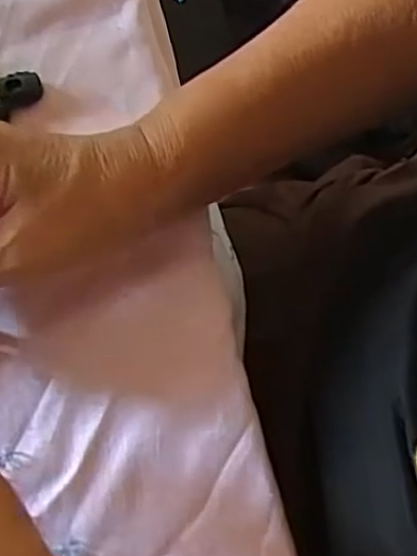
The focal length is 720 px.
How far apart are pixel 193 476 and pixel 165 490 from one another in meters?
0.013

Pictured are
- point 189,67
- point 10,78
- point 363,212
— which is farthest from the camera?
point 189,67

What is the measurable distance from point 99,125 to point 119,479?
16.9 centimetres

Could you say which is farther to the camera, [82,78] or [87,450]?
[82,78]

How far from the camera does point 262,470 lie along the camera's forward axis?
0.316 metres

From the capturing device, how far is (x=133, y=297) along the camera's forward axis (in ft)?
1.085

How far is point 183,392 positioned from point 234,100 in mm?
130

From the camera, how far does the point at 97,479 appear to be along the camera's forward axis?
0.312 meters

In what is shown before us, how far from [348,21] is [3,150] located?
0.502 ft

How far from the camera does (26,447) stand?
1.033 ft

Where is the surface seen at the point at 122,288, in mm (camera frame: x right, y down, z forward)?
(-40, 5, 331)

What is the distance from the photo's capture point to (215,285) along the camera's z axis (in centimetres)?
33.2

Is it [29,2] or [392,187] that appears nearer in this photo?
[29,2]

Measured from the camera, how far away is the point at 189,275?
1.086 ft

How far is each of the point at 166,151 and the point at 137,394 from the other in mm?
109

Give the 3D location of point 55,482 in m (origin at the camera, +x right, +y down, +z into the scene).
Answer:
(-0.066, 0.088, 0.310)

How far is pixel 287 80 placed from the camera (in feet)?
1.002

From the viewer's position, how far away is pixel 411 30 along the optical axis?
307 millimetres

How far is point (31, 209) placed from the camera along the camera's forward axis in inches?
10.61

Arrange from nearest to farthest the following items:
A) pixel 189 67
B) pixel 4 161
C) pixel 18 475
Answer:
pixel 4 161, pixel 18 475, pixel 189 67

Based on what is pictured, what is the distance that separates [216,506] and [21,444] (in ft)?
0.290

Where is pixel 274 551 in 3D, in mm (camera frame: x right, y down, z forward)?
(27, 114, 310)

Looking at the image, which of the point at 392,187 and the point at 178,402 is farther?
the point at 392,187
